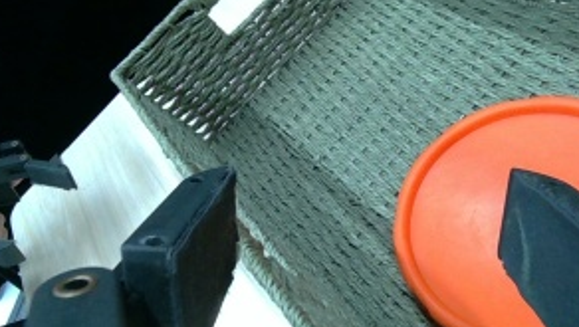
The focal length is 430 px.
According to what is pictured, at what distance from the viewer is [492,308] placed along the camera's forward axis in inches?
8.22

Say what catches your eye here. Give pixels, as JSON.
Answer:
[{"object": "disc", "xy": [502, 193]}]

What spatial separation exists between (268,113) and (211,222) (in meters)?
0.323

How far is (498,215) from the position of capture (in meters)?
0.228

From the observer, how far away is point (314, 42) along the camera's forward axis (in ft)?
1.362

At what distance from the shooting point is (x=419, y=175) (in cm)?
25.6

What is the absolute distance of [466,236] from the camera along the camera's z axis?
230 millimetres

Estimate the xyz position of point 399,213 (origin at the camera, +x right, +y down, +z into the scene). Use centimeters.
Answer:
(6.6, 2.9, 25.2)

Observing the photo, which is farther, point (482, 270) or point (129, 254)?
point (482, 270)

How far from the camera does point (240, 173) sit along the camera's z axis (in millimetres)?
385

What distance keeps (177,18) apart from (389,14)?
18.1cm

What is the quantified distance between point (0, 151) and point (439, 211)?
0.374 meters

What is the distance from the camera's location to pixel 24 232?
0.547 m

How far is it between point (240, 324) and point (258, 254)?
0.490ft

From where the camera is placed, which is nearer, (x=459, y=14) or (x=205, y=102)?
(x=459, y=14)

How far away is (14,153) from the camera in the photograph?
1.312 feet

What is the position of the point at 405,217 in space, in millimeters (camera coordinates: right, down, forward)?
(69, 32, 250)

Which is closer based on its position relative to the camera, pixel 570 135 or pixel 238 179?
pixel 570 135
